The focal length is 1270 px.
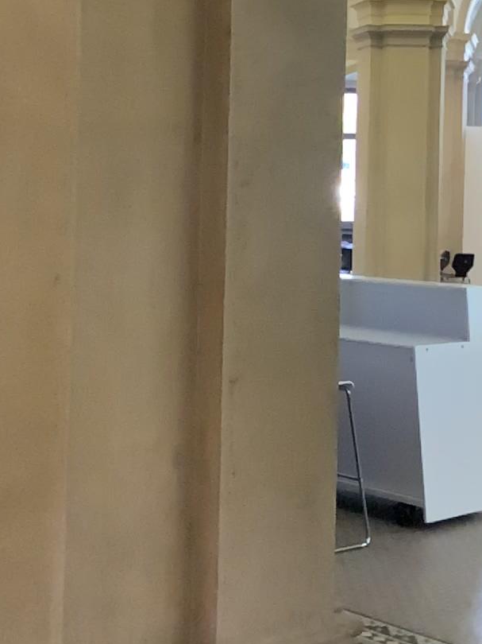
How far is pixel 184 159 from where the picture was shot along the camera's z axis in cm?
365

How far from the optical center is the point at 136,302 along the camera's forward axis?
3.57m

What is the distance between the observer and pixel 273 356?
3.83 metres

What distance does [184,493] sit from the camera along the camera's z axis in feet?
12.3

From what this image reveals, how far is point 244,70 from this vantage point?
12.1 ft

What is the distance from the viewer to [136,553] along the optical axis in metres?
3.63

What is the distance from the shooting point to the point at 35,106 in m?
3.13

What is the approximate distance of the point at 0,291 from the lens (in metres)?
3.07

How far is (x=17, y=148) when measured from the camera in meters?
3.09
